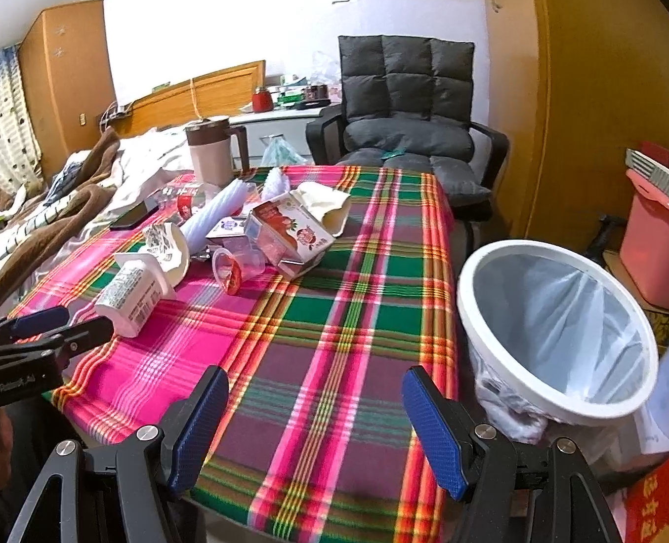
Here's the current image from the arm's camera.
What's the camera depth reading for the white trash bin @ (552, 332)? Answer in a sentence.
The depth of the white trash bin @ (552, 332) is 12.3 inches.
What's the camera depth reading for the spot at (61, 284)? Answer in a sentence.
The depth of the spot at (61, 284) is 11.9 inches.
What's the camera depth reading for the spot at (518, 347)? Answer in a sentence.
The depth of the spot at (518, 347) is 13.2 inches.
What's the camera depth reading for the spot at (411, 201)? Answer in a sentence.
The depth of the spot at (411, 201) is 16.6 inches.
What's the camera depth reading for the spot at (506, 328)? Answer in a sentence.
The depth of the spot at (506, 328) is 13.1 inches.
What's the camera depth reading for the spot at (59, 234)? Answer in a sentence.
The depth of the spot at (59, 234) is 21.7 inches.
